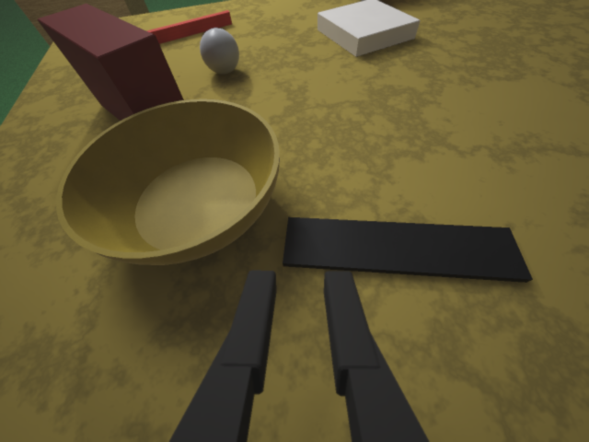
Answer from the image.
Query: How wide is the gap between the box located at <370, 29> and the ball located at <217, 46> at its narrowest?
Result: 12.9 cm
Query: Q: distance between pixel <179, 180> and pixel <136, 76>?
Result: 8.0 cm
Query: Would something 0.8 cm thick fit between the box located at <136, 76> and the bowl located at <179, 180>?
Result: Yes
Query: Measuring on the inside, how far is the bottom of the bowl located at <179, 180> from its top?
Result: 3.8 cm
